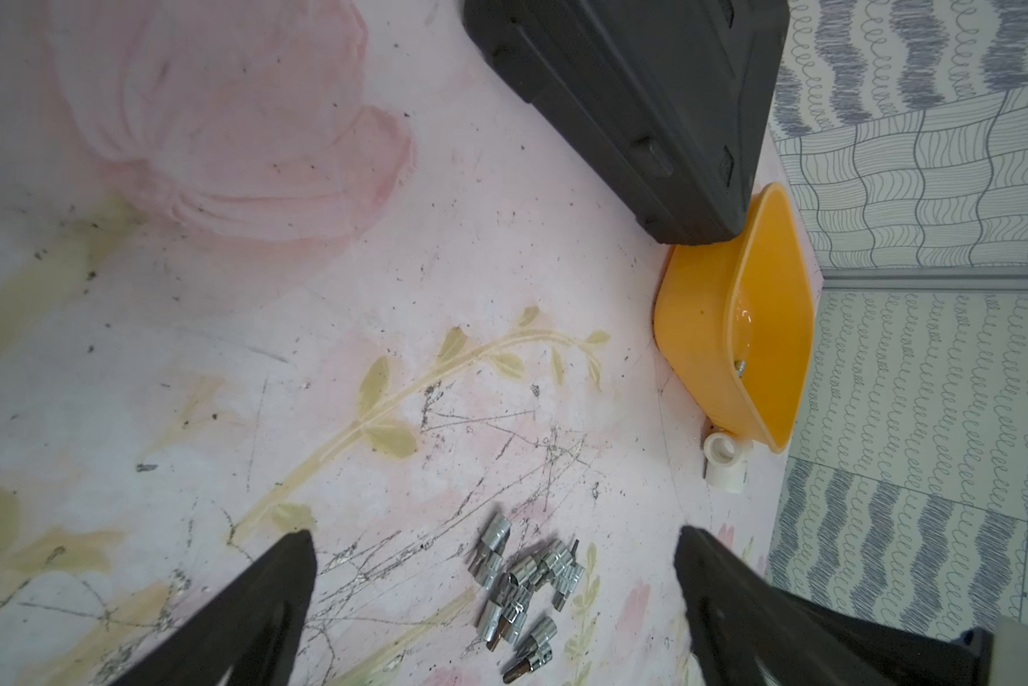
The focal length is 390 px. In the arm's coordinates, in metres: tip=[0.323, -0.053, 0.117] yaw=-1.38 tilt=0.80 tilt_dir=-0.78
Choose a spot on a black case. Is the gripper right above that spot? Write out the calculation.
Black case: at (649, 77)
Going straight down, the gripper lands at: (350, 447)
Offset right in the picture: about 0.120 m
Offset up in the picture: about 0.160 m
Picture right, in the arm's axes = (cos(yaw), sin(yaw)) = (cos(-1.38), sin(-1.38)) = (0.190, -0.982)
Picture up, in the arm's axes = (-sin(yaw), cos(yaw)) = (0.982, 0.190)
Move = offset right * picture right + offset up * picture up = 0.120 * (0.190, -0.982) + 0.160 * (0.982, 0.190) = (0.180, -0.087) m
Goal = tip + move = (0.323, -0.053) + (0.180, -0.087) = (0.503, -0.140) m
Distance to move = sqrt(0.180^2 + (-0.087)^2) = 0.200 m
Lined up (within 0.02 m)? 0.200 >= 0.02, so no
